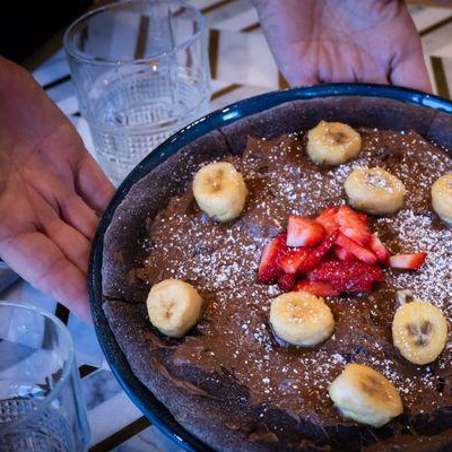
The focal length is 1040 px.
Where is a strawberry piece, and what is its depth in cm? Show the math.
Location: (347, 275)
Endpoints: (309, 274), (383, 277)
Size in the image = √((383 - 309)² + (277 - 274)²) = 74 px
Actual size ≈ 3.9 cm
Distance from the camera = focal length × actual size / size in the image = 1040 × 3.9 / 74 = 54.8 cm
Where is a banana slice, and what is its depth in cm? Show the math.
Location: (365, 396)
Endpoints: (335, 380), (400, 414)
Size in the image = √((400 - 335)² + (414 - 380)²) = 73 px
Actual size ≈ 3.4 cm
Distance from the camera = focal length × actual size / size in the image = 1040 × 3.4 / 73 = 48.4 cm
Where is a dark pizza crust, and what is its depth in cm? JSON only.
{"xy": [234, 405], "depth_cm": 49.9}
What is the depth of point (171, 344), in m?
0.52
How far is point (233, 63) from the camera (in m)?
0.75
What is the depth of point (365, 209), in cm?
57.6
